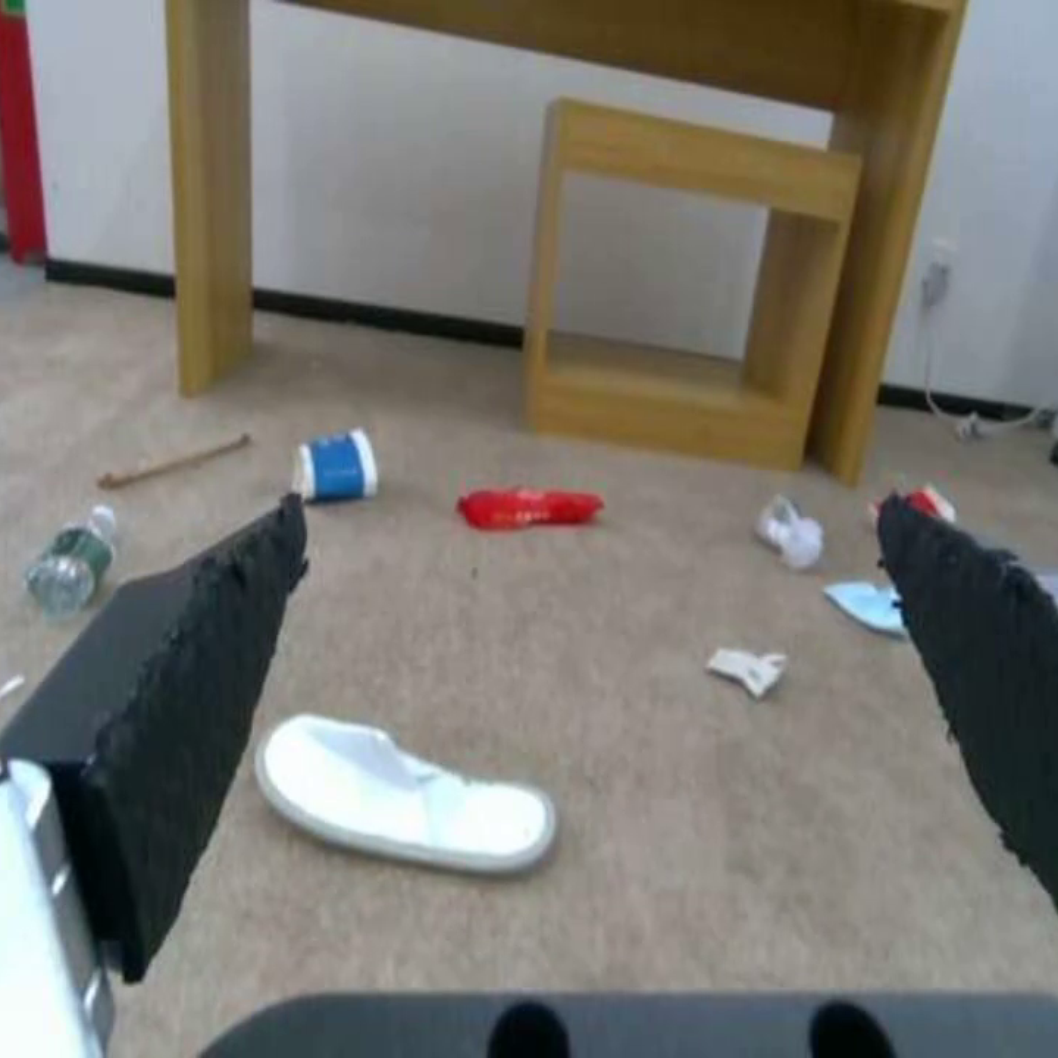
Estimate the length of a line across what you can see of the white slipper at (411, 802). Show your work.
Physical size ~ 25.5 cm
Edge pixels: (256, 758), (551, 842)
Apparent size = sqrt((551 - 256)**2 + (842 - 758)**2) = 307 px
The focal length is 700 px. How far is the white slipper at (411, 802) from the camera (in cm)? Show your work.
Distance = focal length * physical size / apparent size = 700 * 25.5 / 307 = 58.1 cm
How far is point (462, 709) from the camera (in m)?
0.726
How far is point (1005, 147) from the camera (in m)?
1.905
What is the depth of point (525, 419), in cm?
145.5
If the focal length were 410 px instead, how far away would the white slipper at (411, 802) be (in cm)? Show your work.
Distance = focal length * physical size / apparent size = 410 * 25.5 / 307 = 34.1 cm
